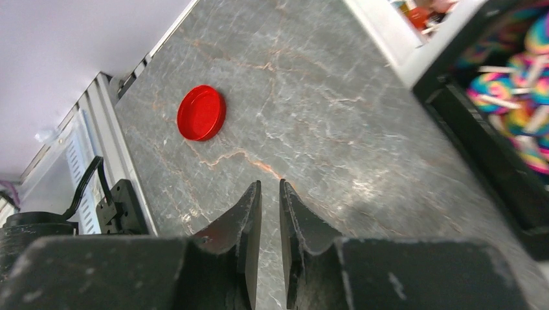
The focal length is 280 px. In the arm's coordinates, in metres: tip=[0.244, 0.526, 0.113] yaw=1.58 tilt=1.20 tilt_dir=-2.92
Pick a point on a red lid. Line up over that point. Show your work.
Red lid: at (202, 109)
Spot straight below the gripper: (327, 202)
Offset right in the image ≈ -0.142 m
Offset up in the image ≈ 0.113 m
Image right, in the arm's axes = (cos(yaw), sin(yaw)) = (cos(1.58), sin(1.58)) = (-0.009, 1.000)
Image up, in the arm's axes = (-sin(yaw), cos(yaw)) = (-1.000, -0.009)
Move = offset right * image right + offset up * image up = -0.142 * (-0.009, 1.000) + 0.113 * (-1.000, -0.009) = (-0.112, -0.143) m
Target = tip + move = (0.244, 0.526) + (-0.112, -0.143) = (0.132, 0.383) m
Length of the move = sqrt((-0.112)^2 + (-0.143)^2) = 0.182 m
Already lined up (within 0.02 m)? 0.182 >= 0.02, so no
